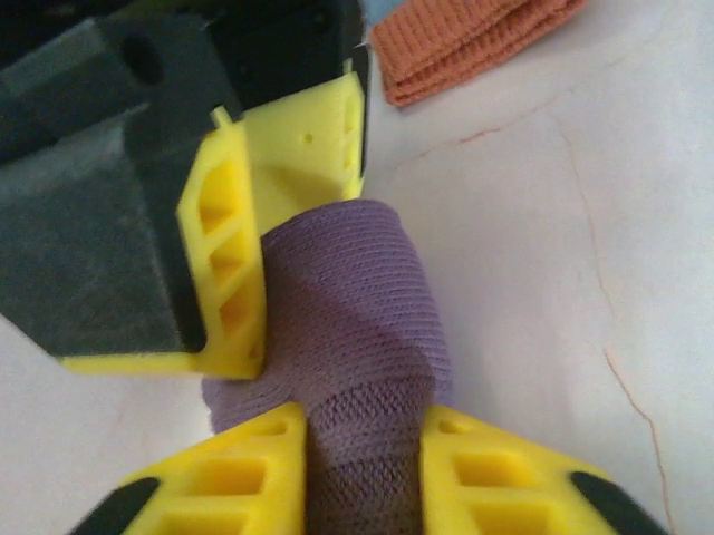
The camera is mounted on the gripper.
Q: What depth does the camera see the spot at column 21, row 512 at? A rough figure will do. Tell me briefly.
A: The spot at column 21, row 512 sits about 175 mm away.
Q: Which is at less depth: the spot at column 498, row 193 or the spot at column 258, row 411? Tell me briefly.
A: That would be the spot at column 258, row 411.
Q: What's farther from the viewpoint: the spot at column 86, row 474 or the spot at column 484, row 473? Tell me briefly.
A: Farther: the spot at column 86, row 474
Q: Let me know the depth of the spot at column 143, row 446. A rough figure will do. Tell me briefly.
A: Roughly 159 mm from the viewpoint.
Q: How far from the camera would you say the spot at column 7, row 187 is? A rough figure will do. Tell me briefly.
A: Around 61 mm.
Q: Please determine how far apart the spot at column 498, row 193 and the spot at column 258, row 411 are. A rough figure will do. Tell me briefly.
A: Close to 91 mm.
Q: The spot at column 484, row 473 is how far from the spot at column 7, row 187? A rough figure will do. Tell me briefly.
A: Estimated: 84 mm.
